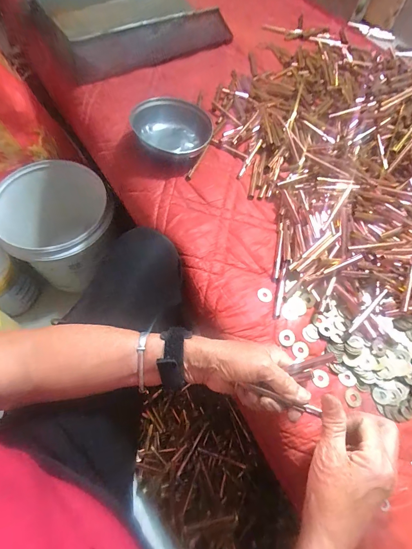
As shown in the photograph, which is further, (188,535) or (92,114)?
(92,114)

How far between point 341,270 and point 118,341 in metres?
0.325

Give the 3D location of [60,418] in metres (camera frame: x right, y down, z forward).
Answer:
(-0.169, 0.168, 0.356)

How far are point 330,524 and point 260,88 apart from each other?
737mm

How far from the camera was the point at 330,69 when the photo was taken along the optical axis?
66.5cm

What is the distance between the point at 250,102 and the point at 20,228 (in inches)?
29.78

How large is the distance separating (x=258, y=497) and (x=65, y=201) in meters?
0.894

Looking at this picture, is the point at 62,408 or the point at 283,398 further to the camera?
the point at 62,408

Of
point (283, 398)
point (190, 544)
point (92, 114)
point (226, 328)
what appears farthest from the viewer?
point (92, 114)

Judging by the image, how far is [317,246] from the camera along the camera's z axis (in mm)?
457

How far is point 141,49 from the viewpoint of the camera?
67.4cm

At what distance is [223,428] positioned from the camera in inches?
25.31

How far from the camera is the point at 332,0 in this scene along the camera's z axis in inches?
35.56

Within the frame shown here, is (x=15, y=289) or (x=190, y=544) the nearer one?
(x=190, y=544)

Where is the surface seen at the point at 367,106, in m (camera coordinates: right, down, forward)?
(0.313, -0.326, 0.590)

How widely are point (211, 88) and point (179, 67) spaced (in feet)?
0.290

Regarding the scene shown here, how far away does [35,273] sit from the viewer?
78.7 centimetres

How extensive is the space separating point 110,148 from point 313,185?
398mm

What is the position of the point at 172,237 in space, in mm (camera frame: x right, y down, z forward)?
(-54, -59, 483)

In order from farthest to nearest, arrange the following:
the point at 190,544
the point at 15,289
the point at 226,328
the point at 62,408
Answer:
the point at 15,289, the point at 190,544, the point at 226,328, the point at 62,408

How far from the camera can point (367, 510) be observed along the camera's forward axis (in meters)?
0.257

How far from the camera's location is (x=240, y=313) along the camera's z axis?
0.432m

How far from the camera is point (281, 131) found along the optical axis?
1.849 ft
